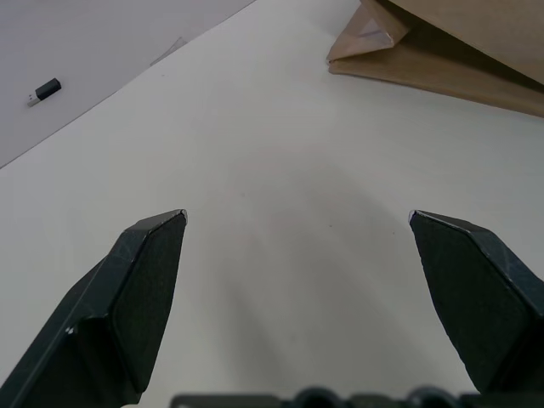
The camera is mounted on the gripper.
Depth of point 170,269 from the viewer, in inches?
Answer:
Looks like 3.4 inches.
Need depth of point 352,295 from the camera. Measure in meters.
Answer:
I'd estimate 0.145 meters.
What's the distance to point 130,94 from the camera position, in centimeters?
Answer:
Depth: 28.4 centimeters.
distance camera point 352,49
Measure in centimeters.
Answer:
Looks like 21.6 centimeters.
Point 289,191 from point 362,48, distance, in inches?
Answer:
Best guess: 4.2 inches.
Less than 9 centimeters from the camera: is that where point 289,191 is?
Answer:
no
